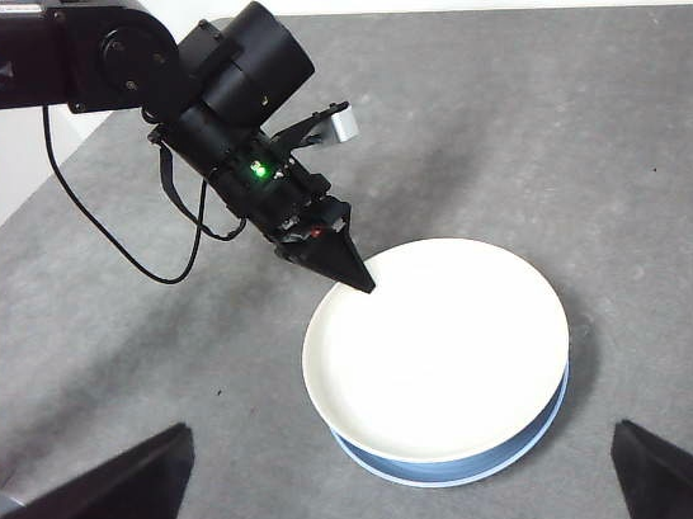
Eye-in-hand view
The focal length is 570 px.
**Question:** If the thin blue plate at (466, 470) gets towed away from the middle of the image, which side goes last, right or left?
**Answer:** left

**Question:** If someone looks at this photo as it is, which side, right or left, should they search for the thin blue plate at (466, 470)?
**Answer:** right

